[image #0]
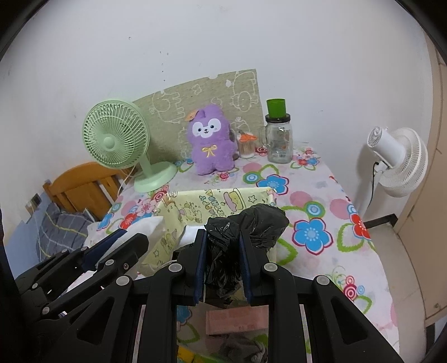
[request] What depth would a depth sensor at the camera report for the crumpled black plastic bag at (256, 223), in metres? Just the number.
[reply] 0.136
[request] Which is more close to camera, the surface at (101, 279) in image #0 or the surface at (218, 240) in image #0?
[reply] surface at (101, 279) in image #0
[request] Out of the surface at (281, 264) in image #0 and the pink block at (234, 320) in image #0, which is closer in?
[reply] pink block at (234, 320) in image #0
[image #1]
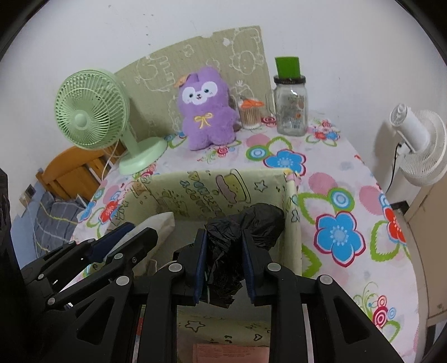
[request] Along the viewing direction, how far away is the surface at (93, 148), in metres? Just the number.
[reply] 0.341
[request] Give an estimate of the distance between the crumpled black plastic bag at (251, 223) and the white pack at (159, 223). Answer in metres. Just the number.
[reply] 0.087
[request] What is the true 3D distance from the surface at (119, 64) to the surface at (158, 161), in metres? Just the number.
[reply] 0.356
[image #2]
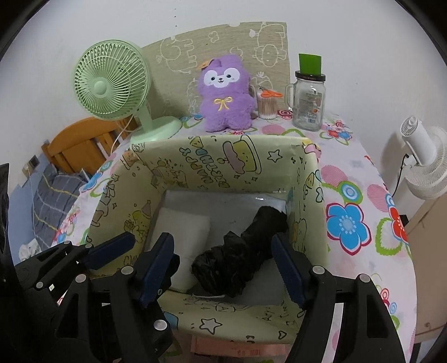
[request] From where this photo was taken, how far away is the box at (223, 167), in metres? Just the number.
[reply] 0.179
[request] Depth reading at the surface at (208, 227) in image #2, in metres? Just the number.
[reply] 0.188
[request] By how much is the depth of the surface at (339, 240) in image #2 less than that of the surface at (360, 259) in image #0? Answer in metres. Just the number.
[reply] 0.033
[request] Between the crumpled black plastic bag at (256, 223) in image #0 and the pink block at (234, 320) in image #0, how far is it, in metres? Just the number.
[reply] 0.163
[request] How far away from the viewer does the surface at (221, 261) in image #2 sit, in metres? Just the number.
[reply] 0.146
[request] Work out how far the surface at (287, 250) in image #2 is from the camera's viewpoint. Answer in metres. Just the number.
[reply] 0.089
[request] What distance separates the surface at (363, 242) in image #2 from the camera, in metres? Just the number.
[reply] 0.166
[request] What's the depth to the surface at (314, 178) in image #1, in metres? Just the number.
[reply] 0.269
